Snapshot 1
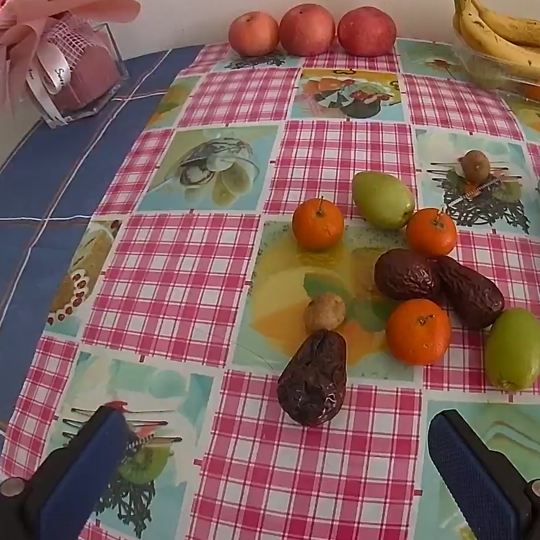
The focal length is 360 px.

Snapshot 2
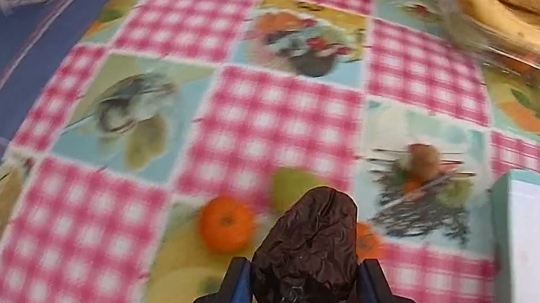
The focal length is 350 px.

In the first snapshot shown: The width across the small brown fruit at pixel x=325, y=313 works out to 2.6cm.
